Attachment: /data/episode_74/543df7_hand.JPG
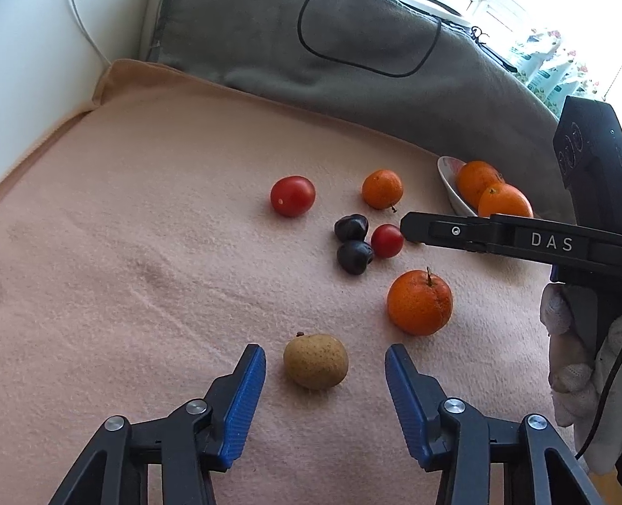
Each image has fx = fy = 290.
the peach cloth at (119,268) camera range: 13.6 cm.
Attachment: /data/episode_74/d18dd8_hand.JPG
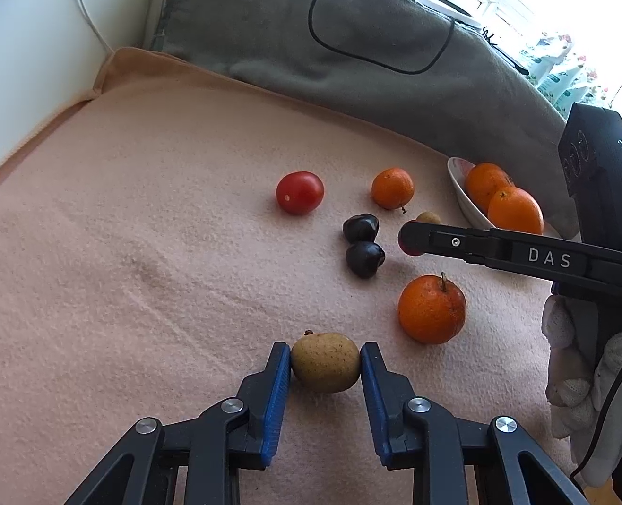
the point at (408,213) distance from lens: 25.2 cm.
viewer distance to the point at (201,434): 6.1 cm.
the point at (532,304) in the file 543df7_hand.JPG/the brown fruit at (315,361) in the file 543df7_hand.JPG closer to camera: The brown fruit at (315,361) in the file 543df7_hand.JPG.
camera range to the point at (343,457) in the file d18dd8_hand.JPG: 10.1 cm.
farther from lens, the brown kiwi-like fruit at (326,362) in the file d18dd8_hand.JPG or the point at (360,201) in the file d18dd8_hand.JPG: The point at (360,201) in the file d18dd8_hand.JPG.
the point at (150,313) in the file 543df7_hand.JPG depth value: 12.7 cm.
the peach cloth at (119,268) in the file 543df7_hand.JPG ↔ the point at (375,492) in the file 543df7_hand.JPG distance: 17.5 cm.
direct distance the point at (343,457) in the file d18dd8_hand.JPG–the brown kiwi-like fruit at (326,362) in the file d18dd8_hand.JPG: 4.6 cm.
